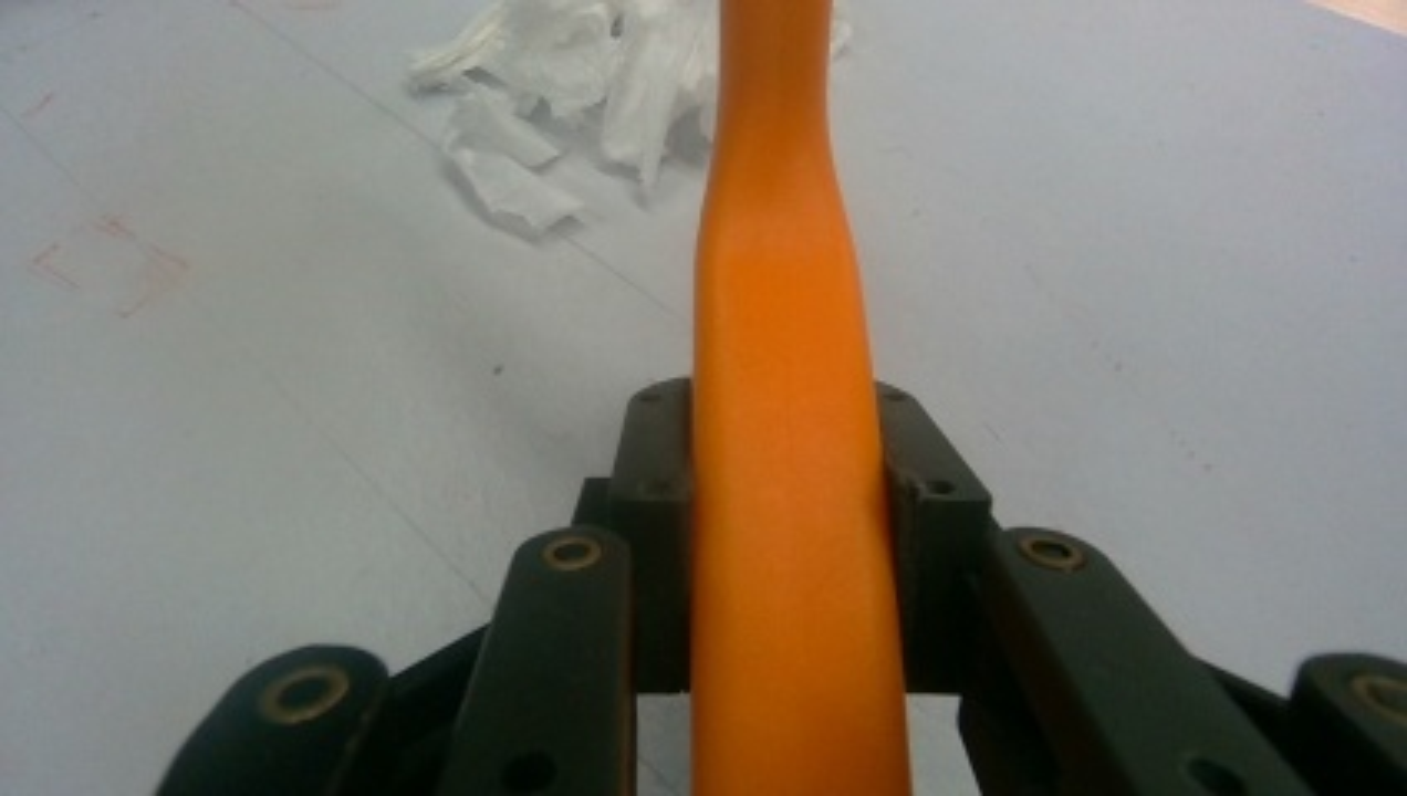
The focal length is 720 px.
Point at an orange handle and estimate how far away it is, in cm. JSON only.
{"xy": [781, 499], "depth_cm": 8.1}
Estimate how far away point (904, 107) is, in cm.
26.5
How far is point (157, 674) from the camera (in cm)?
16.1
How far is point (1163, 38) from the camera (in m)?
0.29
